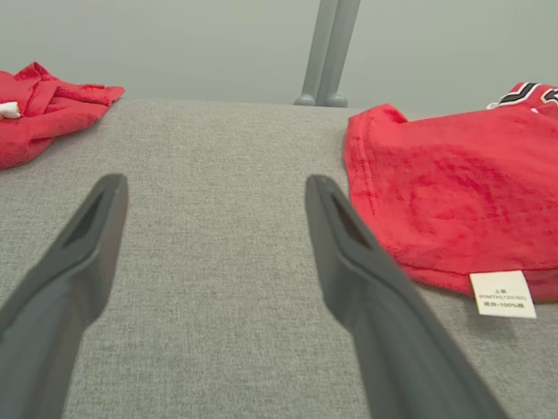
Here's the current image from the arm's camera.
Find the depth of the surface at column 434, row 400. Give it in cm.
approximately 6.9 cm
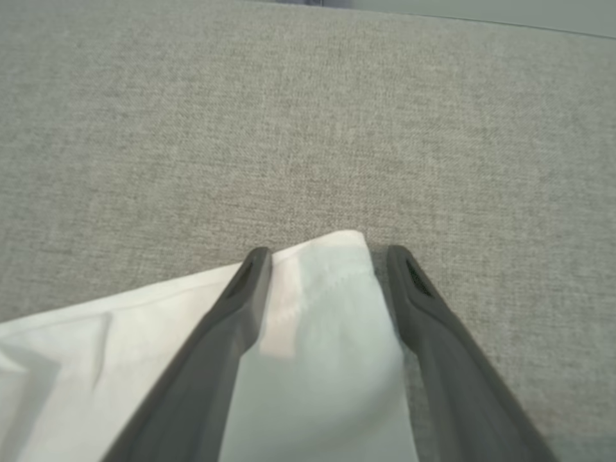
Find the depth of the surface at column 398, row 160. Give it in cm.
approximately 11.4 cm
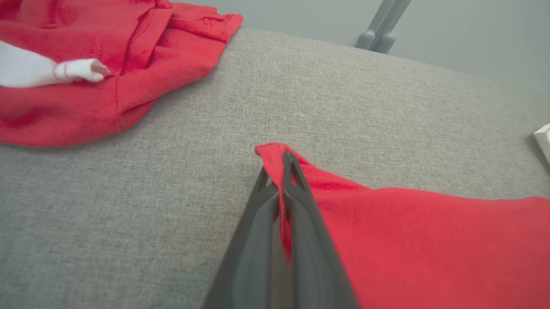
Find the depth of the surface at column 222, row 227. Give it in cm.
approximately 10.9 cm
